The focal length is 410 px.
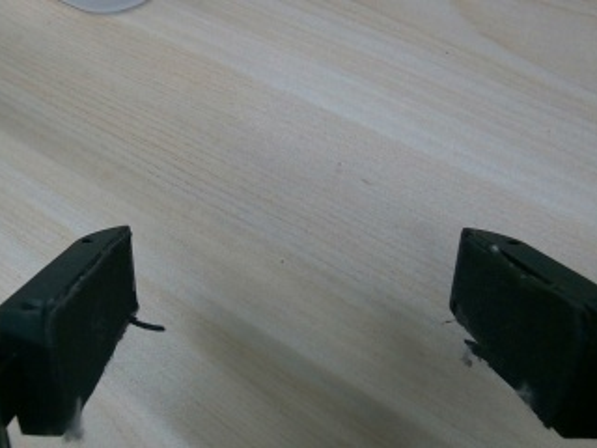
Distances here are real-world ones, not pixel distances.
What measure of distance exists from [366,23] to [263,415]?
0.14 meters

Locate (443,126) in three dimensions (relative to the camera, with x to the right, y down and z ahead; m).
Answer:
(0.048, -0.033, 0.142)

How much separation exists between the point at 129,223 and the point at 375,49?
0.358ft

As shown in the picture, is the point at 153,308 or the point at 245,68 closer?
the point at 153,308

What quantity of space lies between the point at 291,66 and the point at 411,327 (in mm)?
100

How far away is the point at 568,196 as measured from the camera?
5.27 inches

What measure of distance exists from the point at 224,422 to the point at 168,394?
0.02 meters

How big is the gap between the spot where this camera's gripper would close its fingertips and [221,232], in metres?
0.03

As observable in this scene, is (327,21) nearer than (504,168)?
No

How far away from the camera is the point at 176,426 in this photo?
0.375ft

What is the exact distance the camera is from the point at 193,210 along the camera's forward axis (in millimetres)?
135

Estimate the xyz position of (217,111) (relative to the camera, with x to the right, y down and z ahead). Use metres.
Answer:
(-0.030, -0.041, 0.147)

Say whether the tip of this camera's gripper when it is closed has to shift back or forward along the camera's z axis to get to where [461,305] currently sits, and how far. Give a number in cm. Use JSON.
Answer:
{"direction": "back", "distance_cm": 1.8}

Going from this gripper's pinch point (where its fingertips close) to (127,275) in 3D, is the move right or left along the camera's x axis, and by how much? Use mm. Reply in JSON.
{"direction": "left", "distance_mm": 36}

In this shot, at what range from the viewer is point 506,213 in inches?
5.22

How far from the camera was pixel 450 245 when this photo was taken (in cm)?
13.0

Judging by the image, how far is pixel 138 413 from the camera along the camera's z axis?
0.12m

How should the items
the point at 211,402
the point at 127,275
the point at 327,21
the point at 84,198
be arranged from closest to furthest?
the point at 127,275
the point at 211,402
the point at 84,198
the point at 327,21

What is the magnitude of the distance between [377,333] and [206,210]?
0.07m

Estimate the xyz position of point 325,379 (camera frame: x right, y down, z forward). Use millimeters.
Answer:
(8, 45, 118)

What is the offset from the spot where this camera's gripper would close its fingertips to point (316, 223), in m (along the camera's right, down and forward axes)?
(0.008, -0.007, 0.020)

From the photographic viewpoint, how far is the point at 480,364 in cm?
11.9

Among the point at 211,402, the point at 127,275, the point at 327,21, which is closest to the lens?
the point at 127,275

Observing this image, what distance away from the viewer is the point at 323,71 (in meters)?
0.15

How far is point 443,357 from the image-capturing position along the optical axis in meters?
0.12

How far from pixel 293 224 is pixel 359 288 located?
1.12 inches

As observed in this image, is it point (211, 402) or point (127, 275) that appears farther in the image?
point (211, 402)
